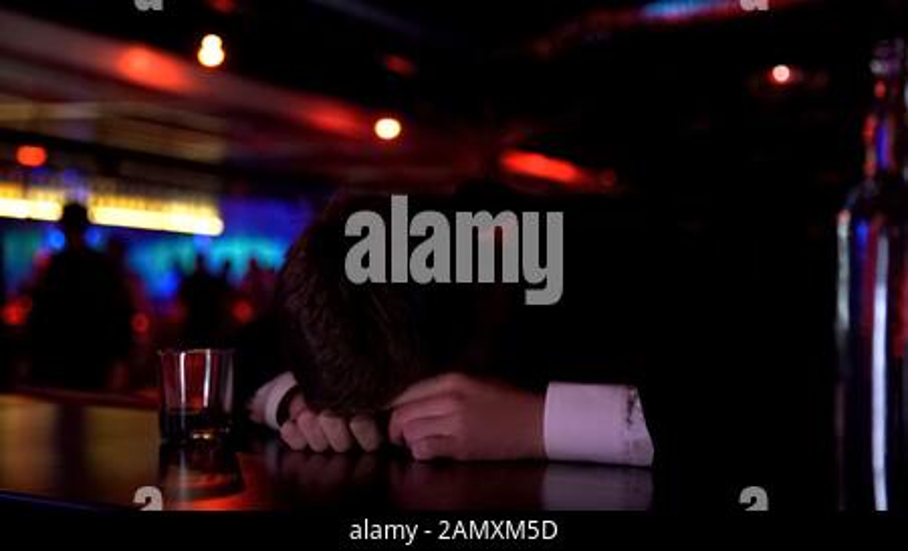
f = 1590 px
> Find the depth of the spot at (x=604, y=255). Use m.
1.38
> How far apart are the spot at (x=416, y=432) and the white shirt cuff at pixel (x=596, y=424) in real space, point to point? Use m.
0.14
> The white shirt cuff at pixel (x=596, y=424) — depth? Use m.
1.23
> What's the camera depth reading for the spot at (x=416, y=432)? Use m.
1.24
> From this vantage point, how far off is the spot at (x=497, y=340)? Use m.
1.33
